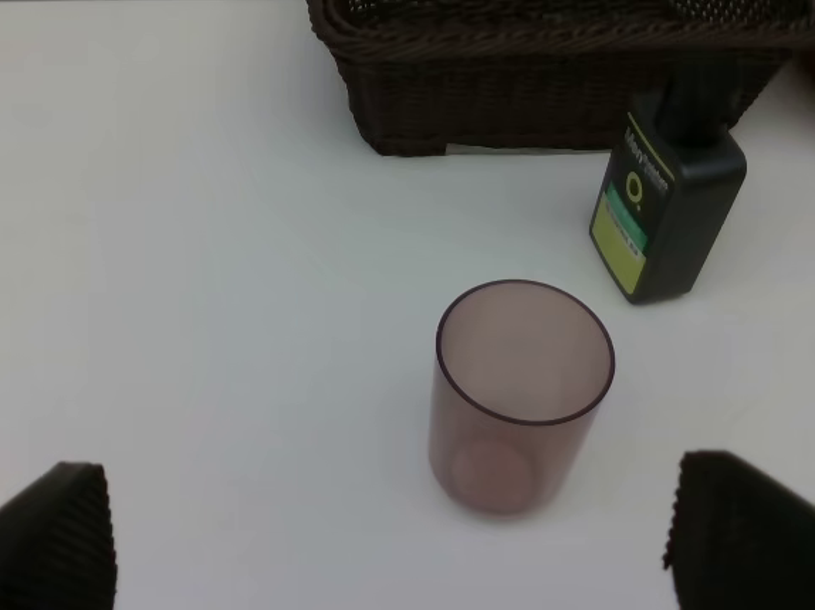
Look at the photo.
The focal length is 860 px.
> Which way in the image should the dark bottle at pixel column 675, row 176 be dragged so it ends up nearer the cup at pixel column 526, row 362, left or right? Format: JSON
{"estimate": "left"}
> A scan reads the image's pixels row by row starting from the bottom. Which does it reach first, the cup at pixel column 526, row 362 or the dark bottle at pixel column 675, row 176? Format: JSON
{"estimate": "the cup"}
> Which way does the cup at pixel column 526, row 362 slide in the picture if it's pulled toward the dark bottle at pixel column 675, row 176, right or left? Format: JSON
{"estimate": "right"}
